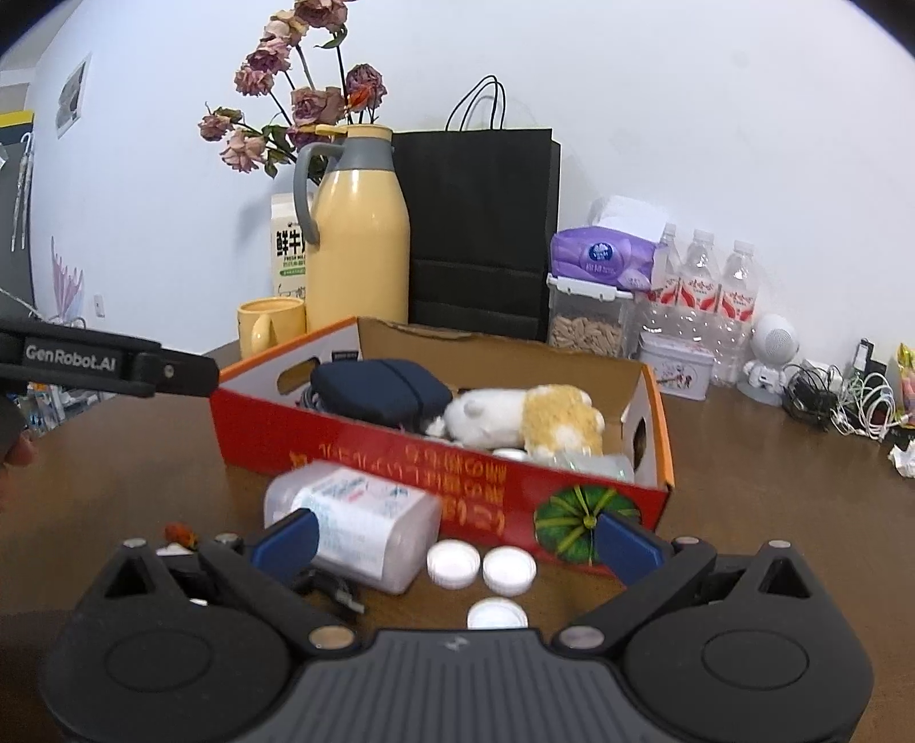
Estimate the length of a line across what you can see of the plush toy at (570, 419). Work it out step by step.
Physical size: about 6.1 cm
Edge pixels: (521, 423), (603, 418)
Size in the image = sqrt((603 - 521)^2 + (423 - 418)^2) = 82 px
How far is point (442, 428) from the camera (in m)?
0.36
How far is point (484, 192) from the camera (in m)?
0.53
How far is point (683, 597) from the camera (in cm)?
6.9
